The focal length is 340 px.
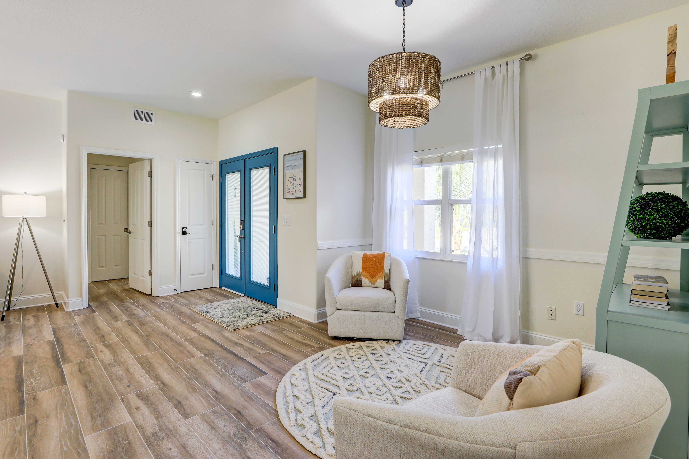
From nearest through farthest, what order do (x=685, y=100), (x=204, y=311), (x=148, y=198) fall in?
(x=685, y=100) < (x=204, y=311) < (x=148, y=198)

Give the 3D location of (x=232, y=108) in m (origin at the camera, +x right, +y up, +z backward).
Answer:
(-1.58, 1.71, -4.82)

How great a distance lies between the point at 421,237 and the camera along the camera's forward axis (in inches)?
157

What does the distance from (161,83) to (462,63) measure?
3.28 metres

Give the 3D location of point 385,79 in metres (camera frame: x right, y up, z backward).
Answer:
(0.26, 0.95, -2.18)

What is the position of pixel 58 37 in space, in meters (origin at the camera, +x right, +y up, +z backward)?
(-2.40, 1.61, -2.87)

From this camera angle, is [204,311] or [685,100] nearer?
[685,100]

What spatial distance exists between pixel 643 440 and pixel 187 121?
5667 mm

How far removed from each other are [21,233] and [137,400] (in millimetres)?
3484

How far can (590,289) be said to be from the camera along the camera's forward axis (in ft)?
9.29

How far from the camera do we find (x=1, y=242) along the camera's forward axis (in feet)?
13.7

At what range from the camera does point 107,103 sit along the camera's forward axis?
14.4 feet

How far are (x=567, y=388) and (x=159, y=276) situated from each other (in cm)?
513

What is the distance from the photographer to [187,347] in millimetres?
3082

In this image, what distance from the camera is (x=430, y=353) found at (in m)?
2.95

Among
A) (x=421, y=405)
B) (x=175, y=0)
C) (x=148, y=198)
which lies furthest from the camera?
(x=148, y=198)

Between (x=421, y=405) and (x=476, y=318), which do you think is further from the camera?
(x=476, y=318)

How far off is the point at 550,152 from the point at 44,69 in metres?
4.98

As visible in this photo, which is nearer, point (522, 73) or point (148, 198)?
point (522, 73)

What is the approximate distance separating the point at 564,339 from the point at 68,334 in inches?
185

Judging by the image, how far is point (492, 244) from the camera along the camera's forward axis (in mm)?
3186

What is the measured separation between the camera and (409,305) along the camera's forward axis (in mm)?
3895

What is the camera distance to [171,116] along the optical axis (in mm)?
4945
